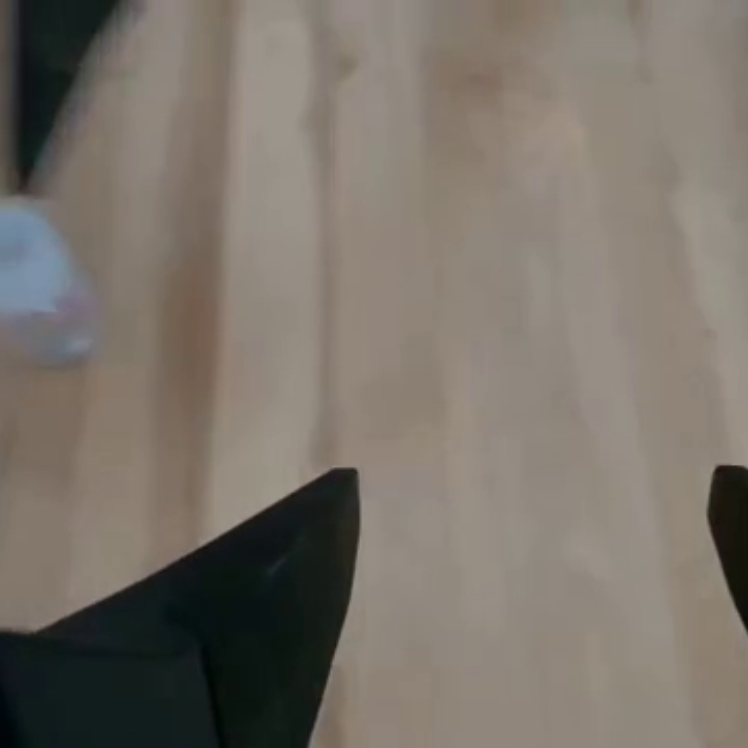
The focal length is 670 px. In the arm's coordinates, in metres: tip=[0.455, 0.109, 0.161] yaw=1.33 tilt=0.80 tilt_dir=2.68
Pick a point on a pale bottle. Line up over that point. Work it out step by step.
Pale bottle: pixel (19, 279)
Spot straight below the gripper: (401, 597)
Error right in the image ≈ -0.135 m
Error up in the image ≈ 0.087 m
Image right, in the arm's axes = (cos(yaw), sin(yaw)) = (cos(1.33), sin(1.33)) = (0.238, 0.971)
Image up, in the arm's axes = (-sin(yaw), cos(yaw)) = (-0.971, 0.238)
Move = error right × image right + error up × image up = -0.135 × (0.238, 0.971) + 0.087 × (-0.971, 0.238) = (-0.117, -0.110) m
Goal = tip + move = (0.455, 0.109) + (-0.117, -0.110) = (0.338, -0.001) m
Length of the move = √((-0.117)² + (-0.110)²) = 0.161 m
Lined up before the move (within 0.02 m)? 0.161 ≥ 0.02, so no
